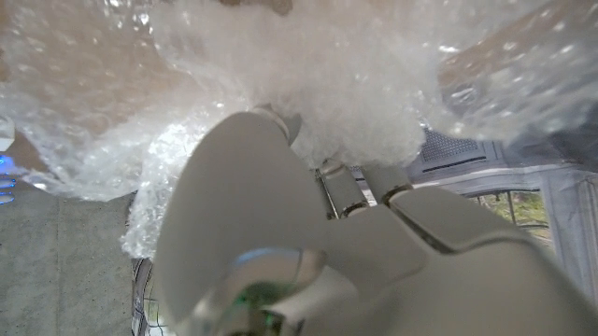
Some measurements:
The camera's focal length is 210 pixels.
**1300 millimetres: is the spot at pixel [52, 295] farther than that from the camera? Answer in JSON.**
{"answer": false}

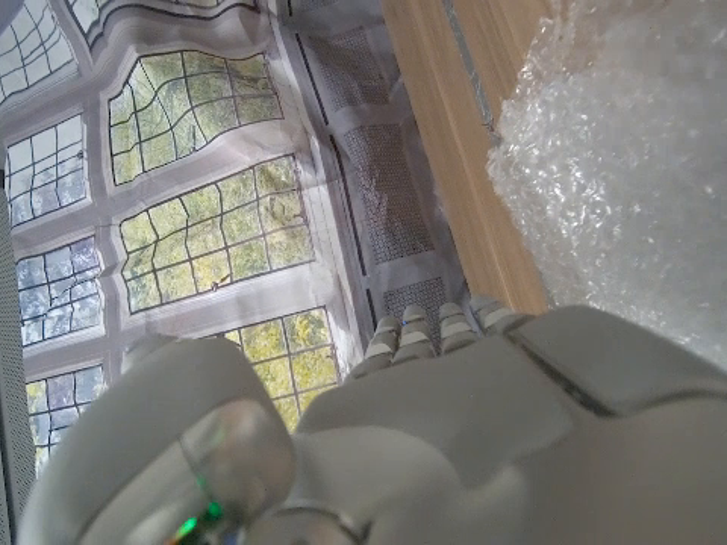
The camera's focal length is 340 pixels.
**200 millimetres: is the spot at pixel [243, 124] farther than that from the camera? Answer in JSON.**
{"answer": true}

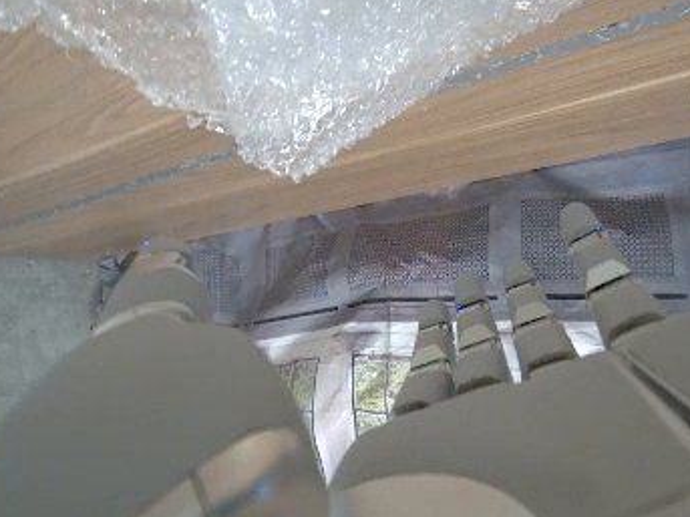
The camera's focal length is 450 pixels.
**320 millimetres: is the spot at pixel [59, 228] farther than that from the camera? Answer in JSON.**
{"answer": true}

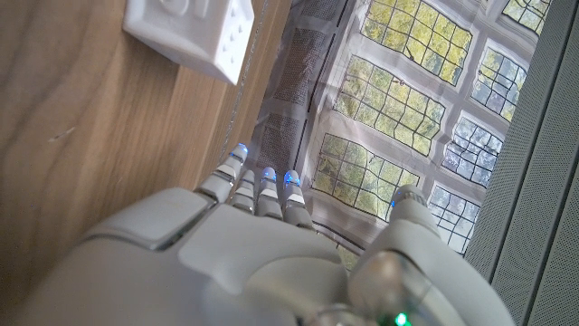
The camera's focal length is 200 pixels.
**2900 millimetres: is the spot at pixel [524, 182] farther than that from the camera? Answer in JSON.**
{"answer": false}

